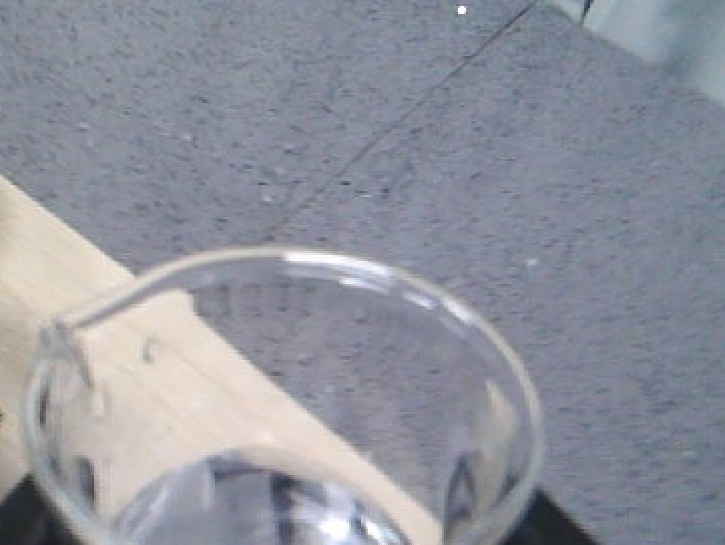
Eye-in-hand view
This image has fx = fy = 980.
> Does the spot at (497, 413) sit beyond the 47 mm mark from the camera?
Yes.
> Tell me the distance from the camera to the spot at (239, 107).
Approx. 439 mm.
> So how far away from us is the spot at (250, 334) in this picture?
Approx. 116 mm.
> If I'm looking through this camera, how far away is the spot at (587, 475)?
Approx. 359 mm.
> How far from the camera would you say the spot at (595, 192) is?
Approx. 468 mm.
> How far would I have to move to get from the spot at (595, 192) to the spot at (497, 413) in a straight line?
Approx. 380 mm.
> depth from camera for the spot at (358, 369)
Approx. 114 mm.
